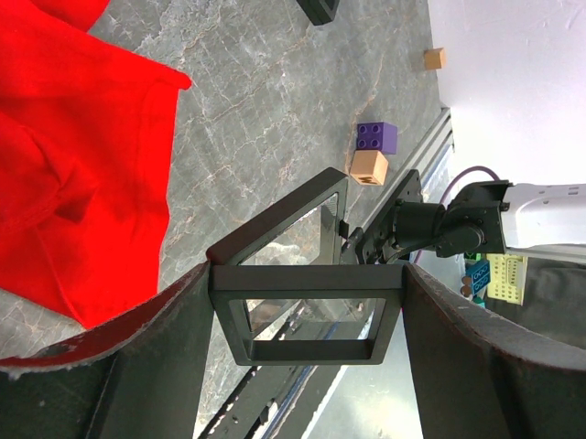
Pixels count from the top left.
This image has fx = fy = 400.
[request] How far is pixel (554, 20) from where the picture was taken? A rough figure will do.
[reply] About 0.54 m.
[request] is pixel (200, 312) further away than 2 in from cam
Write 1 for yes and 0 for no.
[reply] 1
